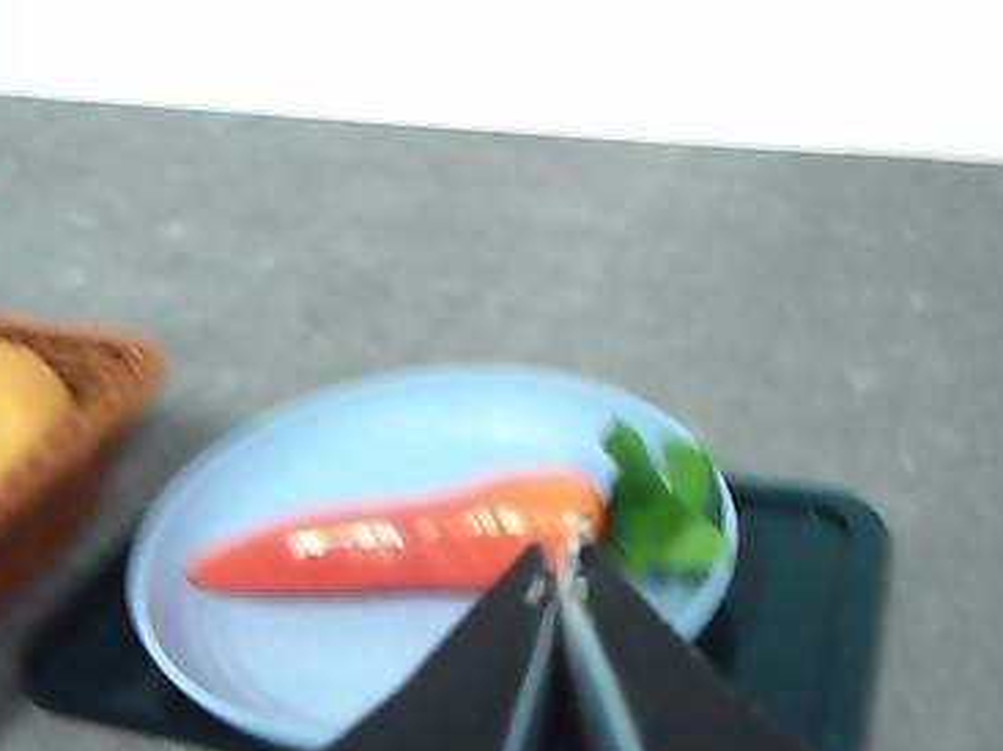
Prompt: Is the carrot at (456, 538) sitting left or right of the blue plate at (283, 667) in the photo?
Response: right

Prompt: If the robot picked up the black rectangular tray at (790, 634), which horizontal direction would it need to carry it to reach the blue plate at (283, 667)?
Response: left

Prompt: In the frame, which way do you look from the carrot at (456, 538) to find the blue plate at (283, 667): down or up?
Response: down

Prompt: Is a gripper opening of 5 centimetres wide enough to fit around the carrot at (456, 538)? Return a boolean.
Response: true

